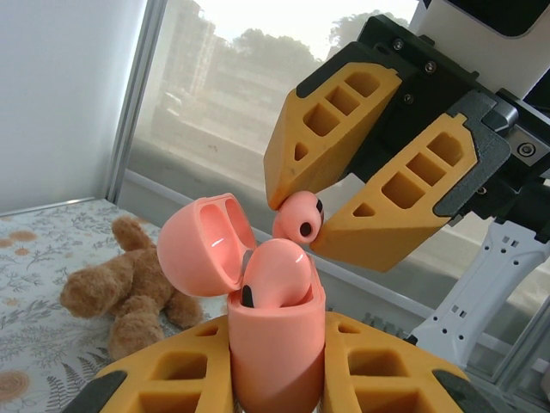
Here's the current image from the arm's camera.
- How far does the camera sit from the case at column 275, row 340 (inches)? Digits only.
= 2.5
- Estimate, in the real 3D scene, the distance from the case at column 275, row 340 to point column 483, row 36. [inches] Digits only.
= 5.3
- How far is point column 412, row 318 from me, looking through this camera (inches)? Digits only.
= 30.9
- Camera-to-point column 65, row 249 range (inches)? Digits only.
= 24.0
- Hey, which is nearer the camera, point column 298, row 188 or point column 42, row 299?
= point column 298, row 188
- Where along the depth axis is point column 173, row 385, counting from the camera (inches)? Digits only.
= 2.4
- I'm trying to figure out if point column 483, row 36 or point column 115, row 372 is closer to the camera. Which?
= point column 115, row 372
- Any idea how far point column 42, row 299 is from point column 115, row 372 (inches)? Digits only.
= 20.6
